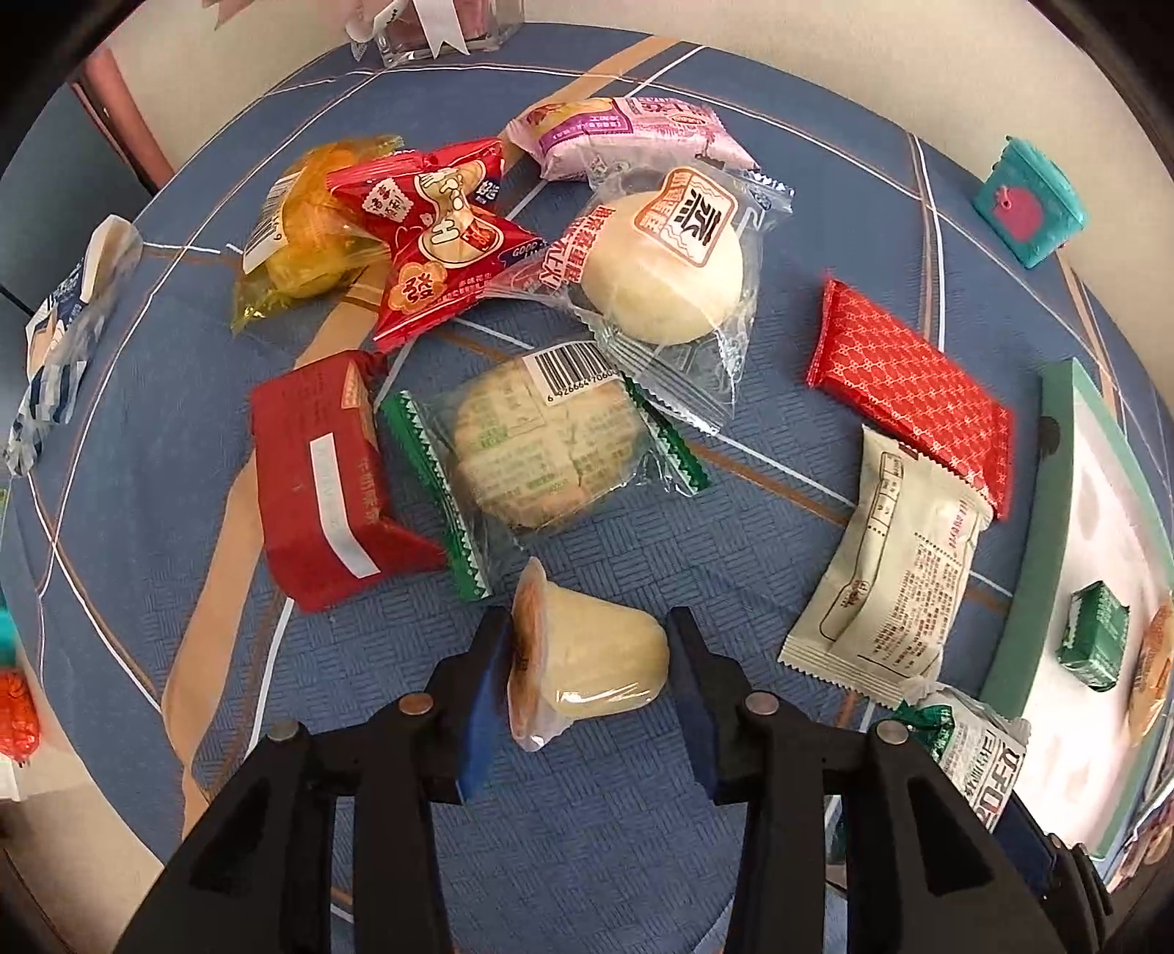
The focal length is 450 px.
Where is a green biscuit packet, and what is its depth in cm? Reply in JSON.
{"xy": [515, 452], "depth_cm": 11.5}
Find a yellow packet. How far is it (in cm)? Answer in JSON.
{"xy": [303, 246], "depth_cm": 12.1}
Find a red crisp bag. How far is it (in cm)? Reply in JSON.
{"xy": [332, 534], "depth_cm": 10.8}
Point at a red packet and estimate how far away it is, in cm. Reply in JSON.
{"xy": [397, 194], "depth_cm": 11.4}
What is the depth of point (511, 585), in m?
0.127
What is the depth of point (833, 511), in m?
0.133
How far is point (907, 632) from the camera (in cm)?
10.9
